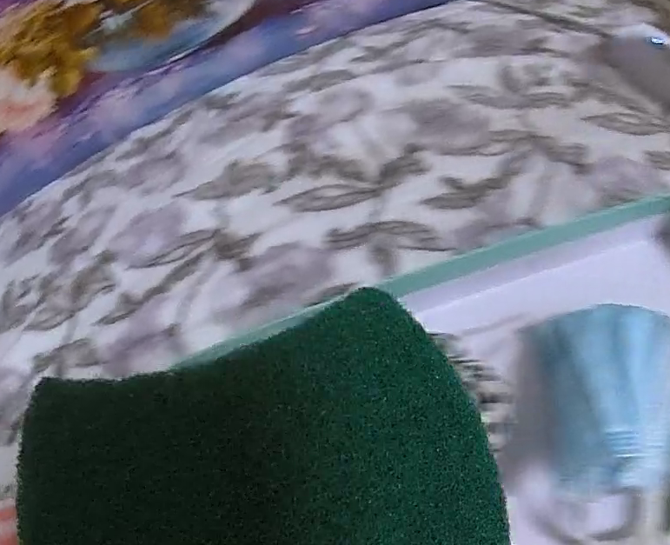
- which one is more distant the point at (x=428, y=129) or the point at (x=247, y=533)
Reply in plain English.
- Of the point at (x=428, y=129) and the point at (x=247, y=533), the more remote from the camera is the point at (x=428, y=129).
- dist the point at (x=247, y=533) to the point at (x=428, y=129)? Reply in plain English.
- The straight-line distance between the point at (x=247, y=533) and the point at (x=428, y=129) is 12.6 inches.
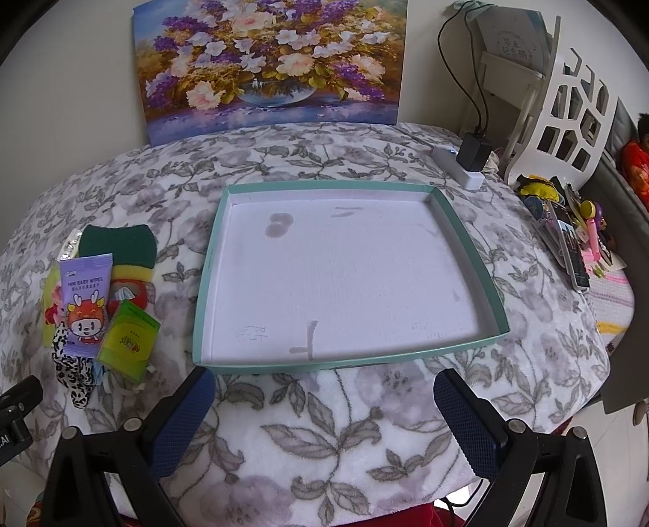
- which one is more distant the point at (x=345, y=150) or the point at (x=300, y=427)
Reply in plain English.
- Of the point at (x=345, y=150) and the point at (x=300, y=427), the more remote from the camera is the point at (x=345, y=150).
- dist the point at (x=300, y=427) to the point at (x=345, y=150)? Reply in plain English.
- The straight-line distance between the point at (x=300, y=427) and the point at (x=345, y=150) is 17.1 inches.
